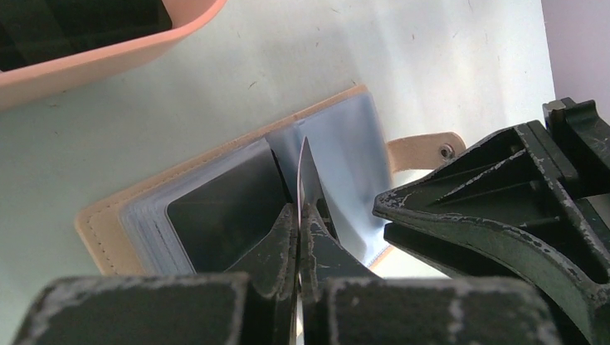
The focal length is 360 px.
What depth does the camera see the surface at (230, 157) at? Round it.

15 centimeters

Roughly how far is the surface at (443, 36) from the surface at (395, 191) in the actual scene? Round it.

15 centimeters

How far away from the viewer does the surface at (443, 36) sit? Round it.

28 centimeters

